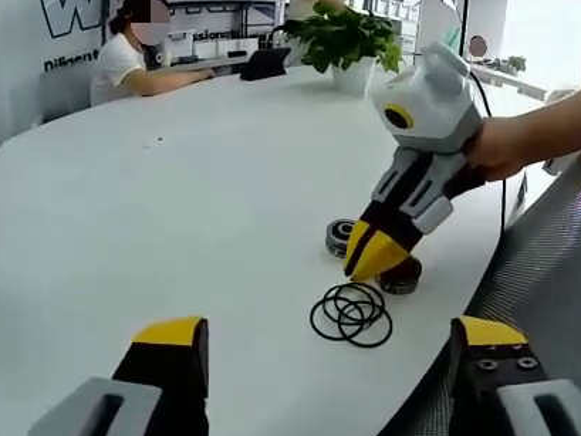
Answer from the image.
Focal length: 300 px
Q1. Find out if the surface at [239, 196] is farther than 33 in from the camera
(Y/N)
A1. N.

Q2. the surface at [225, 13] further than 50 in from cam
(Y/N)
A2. Y.

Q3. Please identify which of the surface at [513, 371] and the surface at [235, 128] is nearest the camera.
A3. surface at [513, 371]

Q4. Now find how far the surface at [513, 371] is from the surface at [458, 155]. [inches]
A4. 7.1

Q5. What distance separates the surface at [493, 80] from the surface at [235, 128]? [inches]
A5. 130.7

